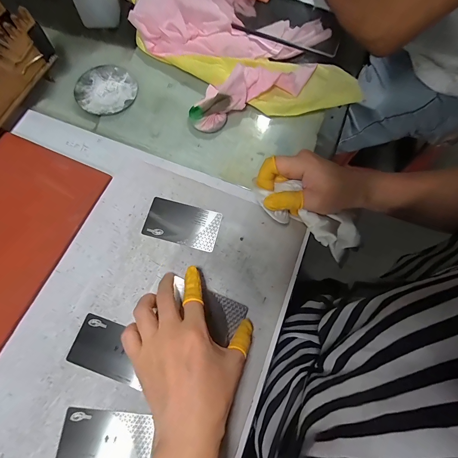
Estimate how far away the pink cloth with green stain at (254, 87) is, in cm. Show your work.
Edge pixels: (190, 119), (315, 64)
Real size ≈ 18.6 cm
Size in pixels = sqrt((315 - 190)^2 + (119 - 64)^2) = 137 px
Focal length ≈ 270 px
Distance = focal length * real size / size in pixels = 270 * 18.6 / 137 = 36.7 cm
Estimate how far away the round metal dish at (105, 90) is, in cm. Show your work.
Edge pixels: (73, 90), (137, 90)
Real size ≈ 9.1 cm
Size in pixels = 137 - 73 = 64 px
Distance = focal length * real size / size in pixels = 270 * 9.1 / 64 = 38.4 cm
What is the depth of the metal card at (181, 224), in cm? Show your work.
Edge pixels: (147, 215), (217, 234)
Real size ≈ 8.8 cm
Size in pixels = sqrt((217 - 147)^2 + (234 - 215)^2) = 73 px
Distance = focal length * real size / size in pixels = 270 * 8.8 / 73 = 32.5 cm
